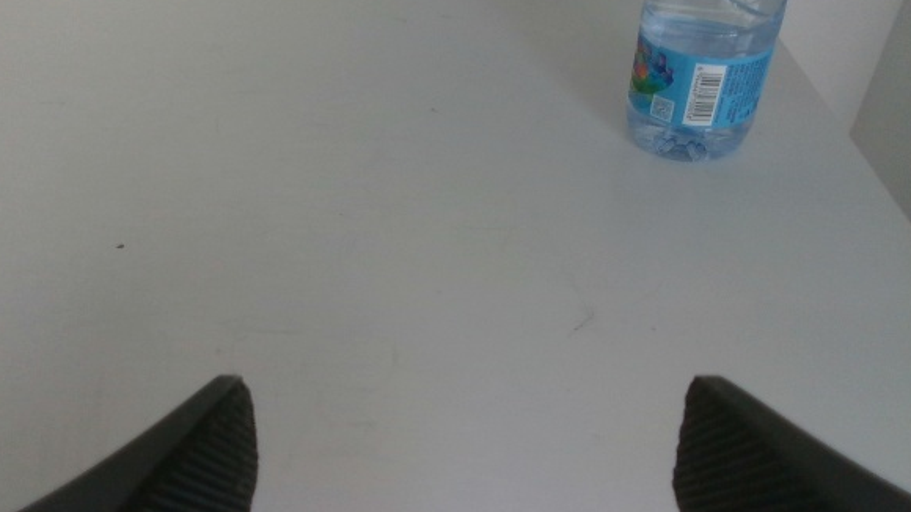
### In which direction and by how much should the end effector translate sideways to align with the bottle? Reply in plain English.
0.119 m to the right, approximately.

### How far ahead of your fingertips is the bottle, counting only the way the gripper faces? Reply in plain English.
It's 0.238 m.

